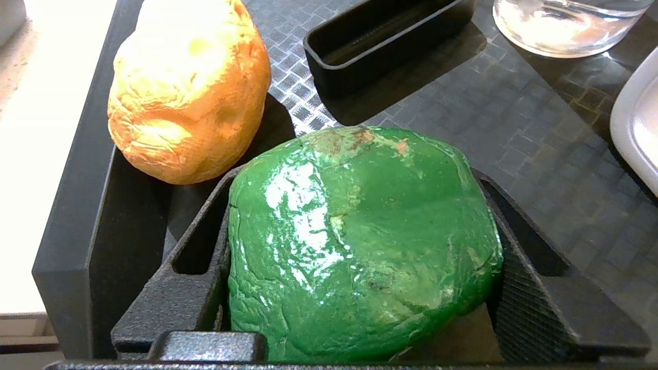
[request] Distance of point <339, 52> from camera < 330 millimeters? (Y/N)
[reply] Y
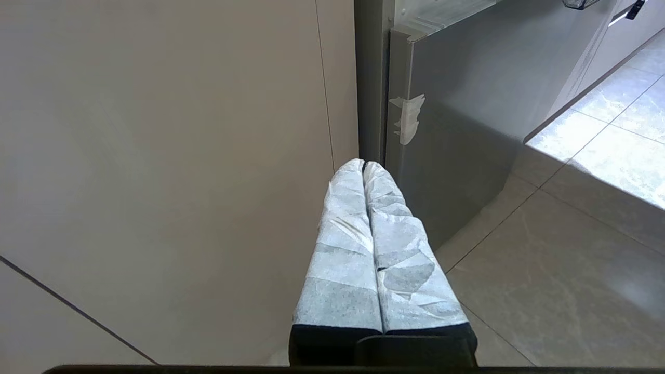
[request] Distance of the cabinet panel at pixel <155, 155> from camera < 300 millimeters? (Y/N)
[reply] N
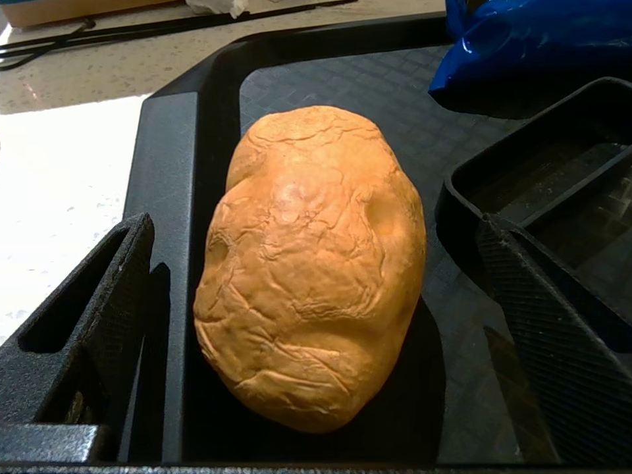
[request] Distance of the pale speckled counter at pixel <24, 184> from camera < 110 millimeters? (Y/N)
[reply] N
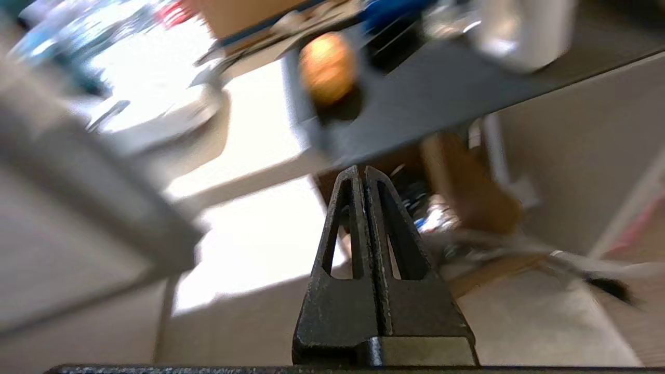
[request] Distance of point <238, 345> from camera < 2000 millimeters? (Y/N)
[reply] Y
